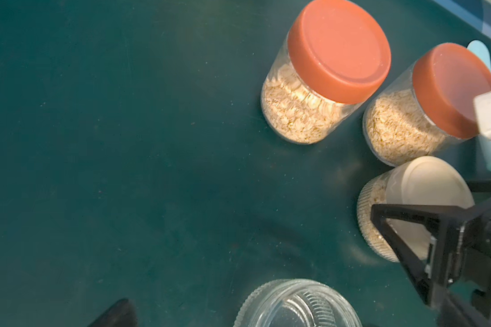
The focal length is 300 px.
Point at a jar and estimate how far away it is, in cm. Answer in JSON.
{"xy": [333, 61], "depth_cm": 20.8}
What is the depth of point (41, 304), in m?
0.195
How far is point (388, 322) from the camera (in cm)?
27.1
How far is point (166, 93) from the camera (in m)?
0.275
